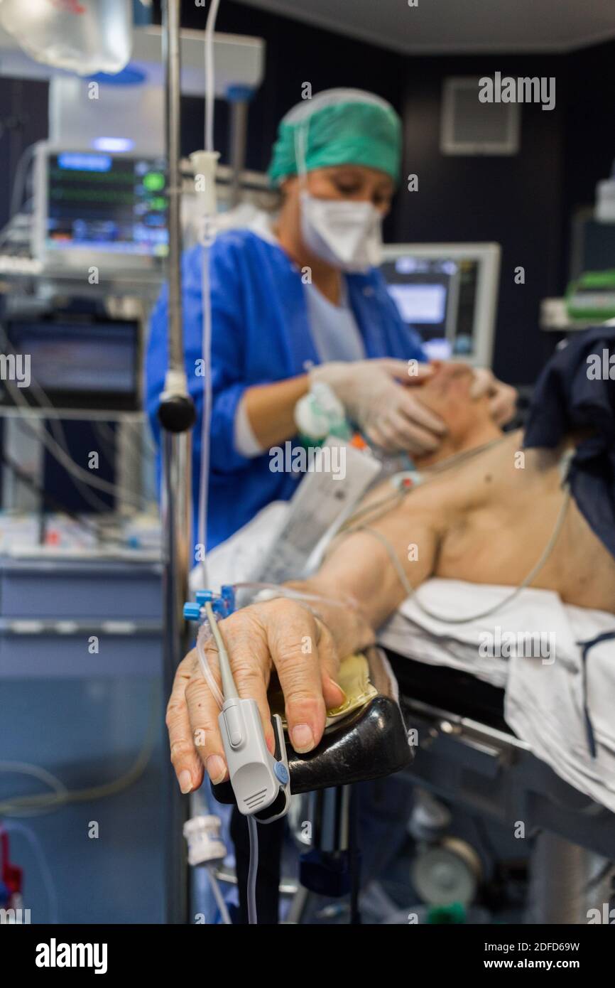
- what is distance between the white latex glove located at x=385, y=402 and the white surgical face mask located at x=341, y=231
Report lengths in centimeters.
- 38.3 cm.
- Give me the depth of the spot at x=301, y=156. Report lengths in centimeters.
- 217.8 cm.
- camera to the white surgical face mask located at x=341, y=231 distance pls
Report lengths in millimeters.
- 2186 mm.
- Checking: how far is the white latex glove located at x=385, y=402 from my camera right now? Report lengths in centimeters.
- 194.2 cm.
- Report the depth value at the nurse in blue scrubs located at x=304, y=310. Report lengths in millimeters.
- 2193 mm.
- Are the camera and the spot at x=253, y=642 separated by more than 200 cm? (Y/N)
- N.
